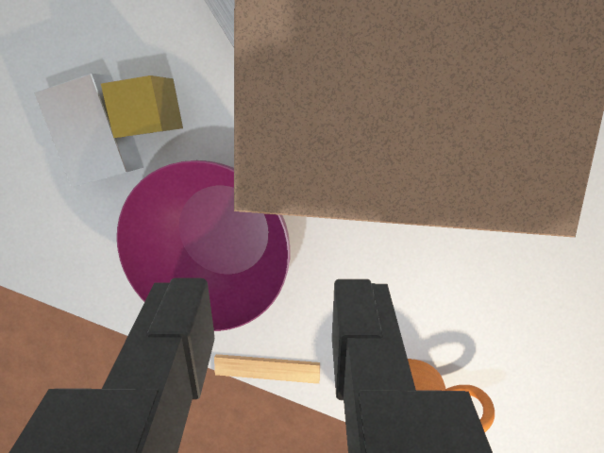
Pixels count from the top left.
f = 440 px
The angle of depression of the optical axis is 73 deg.
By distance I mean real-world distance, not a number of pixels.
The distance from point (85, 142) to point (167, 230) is 11.0 centimeters.
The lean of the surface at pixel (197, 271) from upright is 43 deg.
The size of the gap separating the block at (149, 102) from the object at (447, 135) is 12.1 centimeters.
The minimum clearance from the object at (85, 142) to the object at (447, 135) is 16.4 centimeters.
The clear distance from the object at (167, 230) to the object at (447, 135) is 3.7 centimeters.
